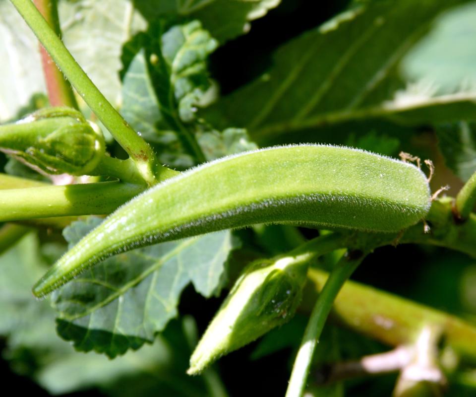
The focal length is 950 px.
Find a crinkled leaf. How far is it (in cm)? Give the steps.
Pixel: (136, 291)
Opposite edges: (58, 326), (232, 244)
Span in pixels = √((232 − 58)² + (326 − 244)²) = 192 px
True span ≈ 4.7 cm
Depth = focal length × true span / span in pixels = 950 × 4.7 / 192 = 23.3 cm
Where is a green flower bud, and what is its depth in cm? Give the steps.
Pixel: (252, 308)
Opposite edges: (187, 371), (301, 262)
Span in pixels = √((301 − 187)² + (371 − 262)²) = 158 px
True span ≈ 3.1 cm
Depth = focal length × true span / span in pixels = 950 × 3.1 / 158 = 18.6 cm
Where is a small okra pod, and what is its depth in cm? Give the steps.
Pixel: (259, 201)
Opposite edges: (36, 284), (423, 174)
Span in pixels = √((423 − 36)² + (284 − 174)²) = 402 px
True span ≈ 7.4 cm
Depth = focal length × true span / span in pixels = 950 × 7.4 / 402 = 17.5 cm
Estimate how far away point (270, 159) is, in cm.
17.4
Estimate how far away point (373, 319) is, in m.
0.256
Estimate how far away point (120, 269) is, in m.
0.231
